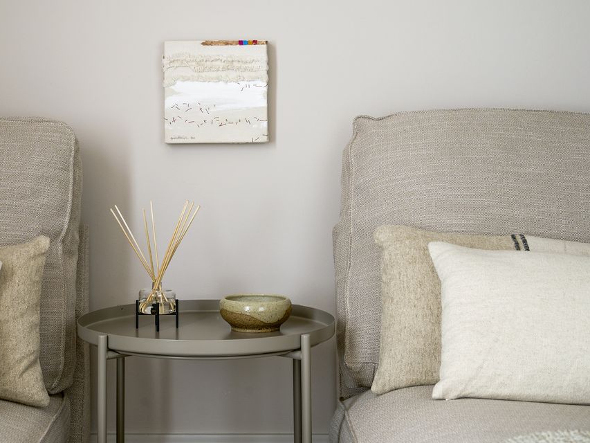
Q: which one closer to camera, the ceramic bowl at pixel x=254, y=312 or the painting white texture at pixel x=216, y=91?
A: The ceramic bowl
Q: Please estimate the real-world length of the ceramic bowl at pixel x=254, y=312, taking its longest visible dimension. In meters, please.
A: ~0.12 metres
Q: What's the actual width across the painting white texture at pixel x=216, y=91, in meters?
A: ~0.21 metres
